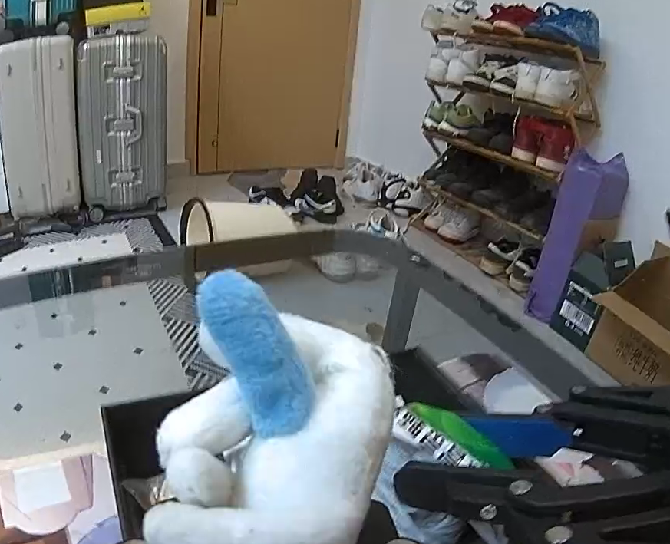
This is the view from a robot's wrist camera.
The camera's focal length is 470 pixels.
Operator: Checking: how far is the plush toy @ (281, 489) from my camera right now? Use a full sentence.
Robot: From the lens, the plush toy @ (281, 489) is about 0.07 m away.
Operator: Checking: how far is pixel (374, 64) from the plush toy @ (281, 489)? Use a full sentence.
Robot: distance from pixel (374, 64) to the plush toy @ (281, 489) is roughly 2.59 m
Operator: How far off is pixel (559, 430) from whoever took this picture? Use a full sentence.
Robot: Pixel (559, 430) sits 0.17 m from the camera.
